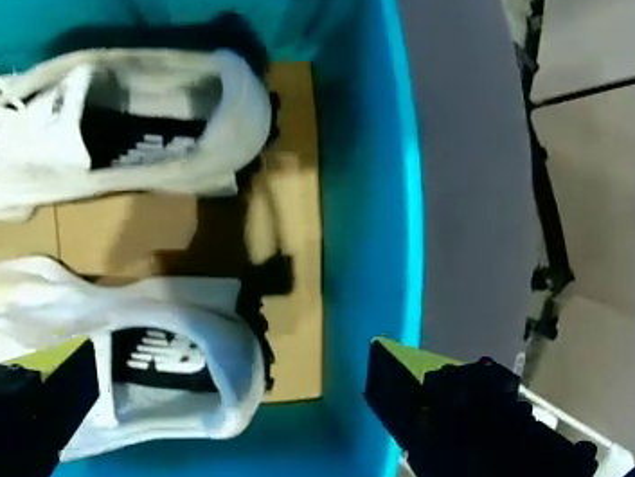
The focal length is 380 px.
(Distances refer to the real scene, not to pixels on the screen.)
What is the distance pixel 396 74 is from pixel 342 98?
0.07 meters

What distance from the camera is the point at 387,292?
192 millimetres

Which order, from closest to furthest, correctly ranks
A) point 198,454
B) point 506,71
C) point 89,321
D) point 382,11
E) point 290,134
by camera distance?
point 382,11
point 89,321
point 198,454
point 290,134
point 506,71

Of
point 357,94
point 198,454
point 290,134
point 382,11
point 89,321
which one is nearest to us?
point 382,11

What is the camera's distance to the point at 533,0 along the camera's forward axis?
1.26 metres

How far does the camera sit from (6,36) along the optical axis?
150 mm

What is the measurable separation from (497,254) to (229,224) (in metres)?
0.26

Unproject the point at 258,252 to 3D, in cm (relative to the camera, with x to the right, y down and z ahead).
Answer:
(-4.5, 1.1, 28.7)

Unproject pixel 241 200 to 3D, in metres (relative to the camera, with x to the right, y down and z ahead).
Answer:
(-0.056, -0.028, 0.280)

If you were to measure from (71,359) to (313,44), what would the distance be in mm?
249

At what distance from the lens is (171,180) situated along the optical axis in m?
0.19

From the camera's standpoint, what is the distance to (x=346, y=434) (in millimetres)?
252

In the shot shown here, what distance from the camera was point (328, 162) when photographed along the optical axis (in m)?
0.27

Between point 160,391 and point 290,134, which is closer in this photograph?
point 160,391

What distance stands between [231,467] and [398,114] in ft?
0.76

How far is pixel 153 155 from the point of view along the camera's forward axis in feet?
0.71

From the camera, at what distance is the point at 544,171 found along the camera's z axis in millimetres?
1231

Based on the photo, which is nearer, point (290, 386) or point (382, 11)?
point (382, 11)

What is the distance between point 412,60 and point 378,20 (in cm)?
16.8

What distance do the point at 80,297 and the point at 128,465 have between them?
121 millimetres

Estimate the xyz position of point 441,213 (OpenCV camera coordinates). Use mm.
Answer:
(113, -20, 331)

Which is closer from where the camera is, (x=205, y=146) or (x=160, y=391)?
(x=205, y=146)

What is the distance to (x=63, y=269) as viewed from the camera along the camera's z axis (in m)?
0.24
